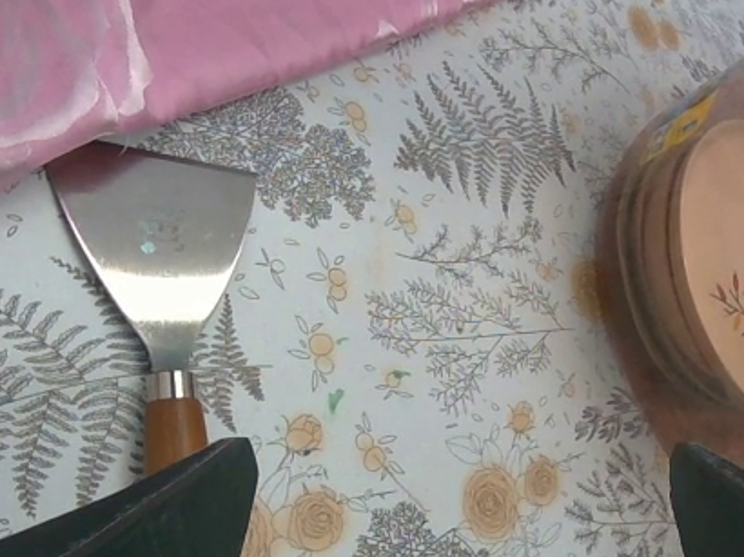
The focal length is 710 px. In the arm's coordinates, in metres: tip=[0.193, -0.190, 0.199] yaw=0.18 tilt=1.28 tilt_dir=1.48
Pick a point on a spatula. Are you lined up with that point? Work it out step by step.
Spatula: at (156, 220)
Spot straight below the gripper: (159, 518)
Offset right in the picture: about -0.019 m
Offset up in the picture: about 0.121 m
Picture right, in the arm's axes = (cos(yaw), sin(yaw)) = (cos(0.18), sin(0.18)) = (0.984, 0.179)
Picture up, in the arm's axes = (-sin(yaw), cos(yaw)) = (-0.179, 0.984)
Move = offset right * picture right + offset up * picture up = -0.019 * (0.984, 0.179) + 0.121 * (-0.179, 0.984) = (-0.040, 0.116) m
New position = tip + move = (0.193, -0.190) + (-0.040, 0.116) = (0.153, -0.074) m
Distance to move = sqrt((-0.040)^2 + 0.116^2) = 0.123 m
Lined up (within 0.02 m)? 0.123 >= 0.02, so no
